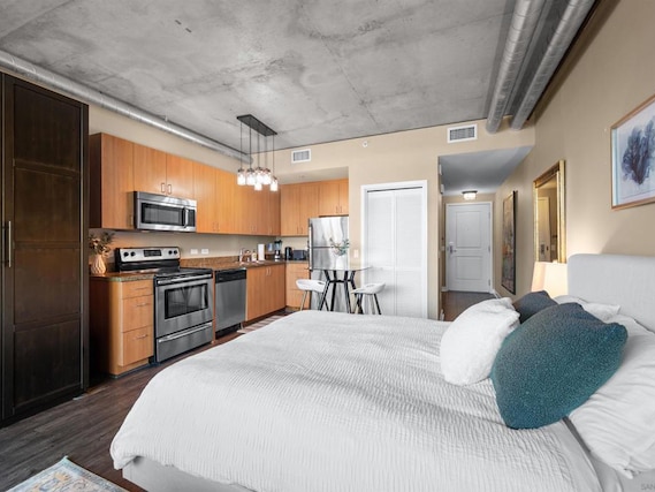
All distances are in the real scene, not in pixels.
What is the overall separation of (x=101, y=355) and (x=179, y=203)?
69.5 inches

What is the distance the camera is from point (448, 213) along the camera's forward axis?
761 centimetres

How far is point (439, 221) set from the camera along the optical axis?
4.25m

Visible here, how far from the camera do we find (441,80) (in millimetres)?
2900

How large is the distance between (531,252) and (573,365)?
3.22 metres

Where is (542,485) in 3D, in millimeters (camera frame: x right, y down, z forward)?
(535, 594, 761)

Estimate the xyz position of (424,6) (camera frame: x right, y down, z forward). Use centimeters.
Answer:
(63, -156, 200)

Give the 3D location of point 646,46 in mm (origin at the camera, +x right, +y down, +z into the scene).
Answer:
(1551, -968, 1484)

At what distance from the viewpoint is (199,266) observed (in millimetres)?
4395

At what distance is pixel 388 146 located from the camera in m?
4.36

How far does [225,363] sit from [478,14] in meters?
2.64

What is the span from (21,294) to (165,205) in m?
1.61

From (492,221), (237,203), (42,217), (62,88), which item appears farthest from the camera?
(492,221)

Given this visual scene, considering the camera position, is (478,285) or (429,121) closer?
(429,121)

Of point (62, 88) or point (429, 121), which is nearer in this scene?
point (62, 88)

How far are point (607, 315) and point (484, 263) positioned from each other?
21.1ft

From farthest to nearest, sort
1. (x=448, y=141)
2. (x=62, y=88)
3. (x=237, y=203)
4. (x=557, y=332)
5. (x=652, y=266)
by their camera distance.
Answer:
(x=237, y=203)
(x=448, y=141)
(x=62, y=88)
(x=652, y=266)
(x=557, y=332)

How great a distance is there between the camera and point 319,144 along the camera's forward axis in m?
4.75

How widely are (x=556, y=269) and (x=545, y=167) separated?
4.43 ft

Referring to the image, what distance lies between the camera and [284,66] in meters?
2.66

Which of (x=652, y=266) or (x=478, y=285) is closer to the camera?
(x=652, y=266)

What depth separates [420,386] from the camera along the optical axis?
4.01 ft

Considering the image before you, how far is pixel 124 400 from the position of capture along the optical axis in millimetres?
2467
